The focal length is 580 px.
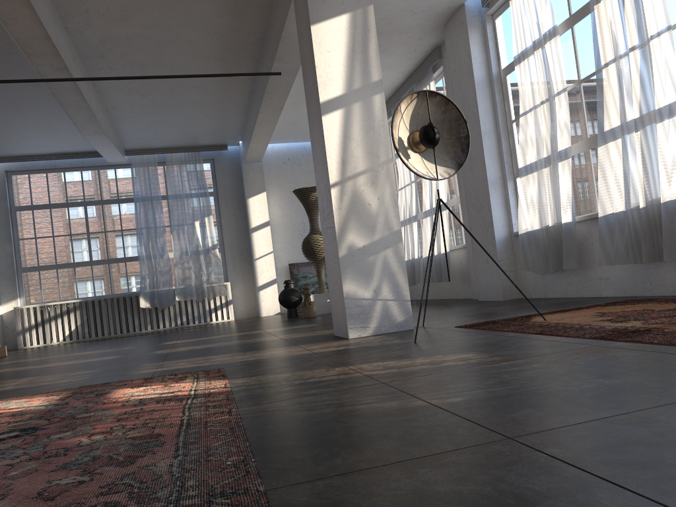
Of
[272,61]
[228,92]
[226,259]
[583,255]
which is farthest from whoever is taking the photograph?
[226,259]

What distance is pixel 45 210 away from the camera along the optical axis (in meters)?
12.4

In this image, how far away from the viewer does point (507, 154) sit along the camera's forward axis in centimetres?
768

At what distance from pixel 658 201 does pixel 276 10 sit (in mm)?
4832

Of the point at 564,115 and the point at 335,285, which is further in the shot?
the point at 564,115

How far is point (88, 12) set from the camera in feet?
22.3

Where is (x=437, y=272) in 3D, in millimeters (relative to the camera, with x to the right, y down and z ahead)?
(1232, 111, 9671)

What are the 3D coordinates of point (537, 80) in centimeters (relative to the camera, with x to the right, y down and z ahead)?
(204, -216, 682)

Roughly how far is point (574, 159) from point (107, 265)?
33.2 feet

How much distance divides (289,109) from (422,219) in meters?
3.48

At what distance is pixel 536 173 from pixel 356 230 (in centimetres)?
288

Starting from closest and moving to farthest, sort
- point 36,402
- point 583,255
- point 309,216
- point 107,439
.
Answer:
point 107,439 → point 36,402 → point 583,255 → point 309,216

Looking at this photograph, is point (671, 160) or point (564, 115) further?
point (564, 115)

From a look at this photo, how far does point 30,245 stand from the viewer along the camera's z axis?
12.3 m

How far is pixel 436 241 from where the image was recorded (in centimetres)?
970

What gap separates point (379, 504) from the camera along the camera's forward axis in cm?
117

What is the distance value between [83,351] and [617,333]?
7183mm

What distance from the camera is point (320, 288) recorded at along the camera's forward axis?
10.7 metres

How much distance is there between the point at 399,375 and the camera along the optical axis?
269cm

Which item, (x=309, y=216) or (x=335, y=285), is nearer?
(x=335, y=285)

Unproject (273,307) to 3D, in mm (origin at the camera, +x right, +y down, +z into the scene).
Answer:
(-2020, 929, 13237)

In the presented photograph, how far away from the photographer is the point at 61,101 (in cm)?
812

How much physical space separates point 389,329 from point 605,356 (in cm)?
261
